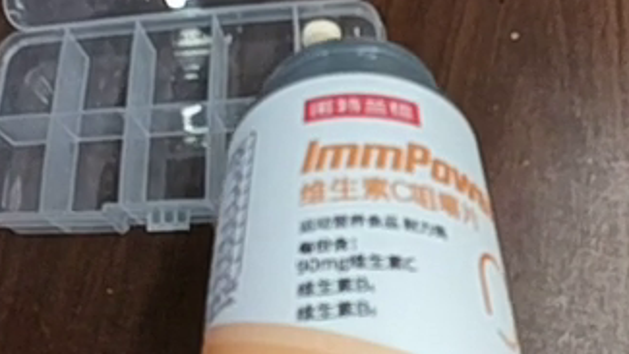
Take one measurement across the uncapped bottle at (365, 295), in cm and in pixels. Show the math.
Actual size ≈ 4.5 cm
Endpoints: (208, 295), (508, 295)
Size in the image = 508 − 208 = 300 px
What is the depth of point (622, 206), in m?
0.184
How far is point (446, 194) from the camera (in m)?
0.100
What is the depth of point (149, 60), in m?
0.200
